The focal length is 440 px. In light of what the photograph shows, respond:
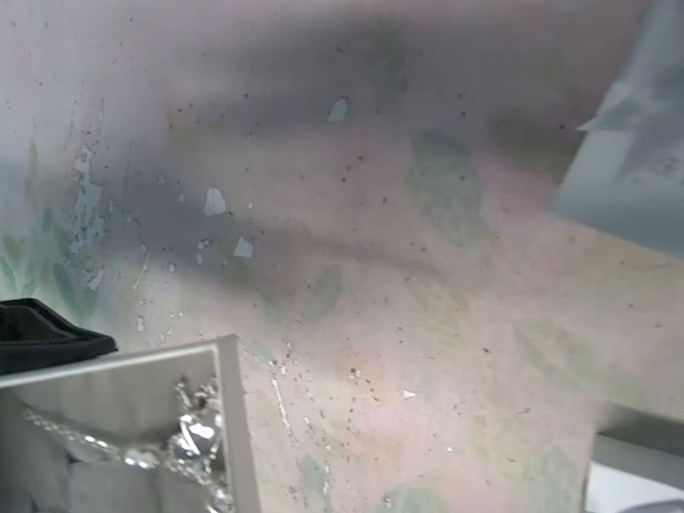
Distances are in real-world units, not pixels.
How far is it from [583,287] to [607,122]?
6.1cm

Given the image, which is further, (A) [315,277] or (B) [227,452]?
(A) [315,277]

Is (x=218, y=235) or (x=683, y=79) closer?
(x=683, y=79)

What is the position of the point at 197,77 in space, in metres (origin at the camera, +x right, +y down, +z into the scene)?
(-0.090, -0.101, 0.278)

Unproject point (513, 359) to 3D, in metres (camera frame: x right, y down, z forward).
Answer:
(0.073, 0.043, 0.195)

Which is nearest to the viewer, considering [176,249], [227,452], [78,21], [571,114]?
[227,452]

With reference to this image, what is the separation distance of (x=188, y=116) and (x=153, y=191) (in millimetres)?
58

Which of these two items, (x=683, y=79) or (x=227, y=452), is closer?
(x=227, y=452)

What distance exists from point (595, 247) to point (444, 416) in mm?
94

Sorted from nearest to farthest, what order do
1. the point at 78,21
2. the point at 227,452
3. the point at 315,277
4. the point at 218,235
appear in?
the point at 227,452 < the point at 315,277 < the point at 218,235 < the point at 78,21

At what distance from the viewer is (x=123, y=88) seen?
0.315 meters

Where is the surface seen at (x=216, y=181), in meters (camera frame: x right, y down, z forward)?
(-0.080, -0.043, 0.277)

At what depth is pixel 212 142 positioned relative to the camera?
276 mm

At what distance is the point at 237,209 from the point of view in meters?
0.269

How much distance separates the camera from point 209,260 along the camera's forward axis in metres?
0.285

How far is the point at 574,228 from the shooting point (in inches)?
7.19

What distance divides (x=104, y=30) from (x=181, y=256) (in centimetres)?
16.3

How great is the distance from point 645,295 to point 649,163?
0.052 meters

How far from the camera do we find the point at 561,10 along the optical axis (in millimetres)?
183

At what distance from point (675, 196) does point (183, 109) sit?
0.256 m

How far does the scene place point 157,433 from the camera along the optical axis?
0.107 m

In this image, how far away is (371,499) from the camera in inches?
9.26

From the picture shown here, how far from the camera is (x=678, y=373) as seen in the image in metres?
0.168
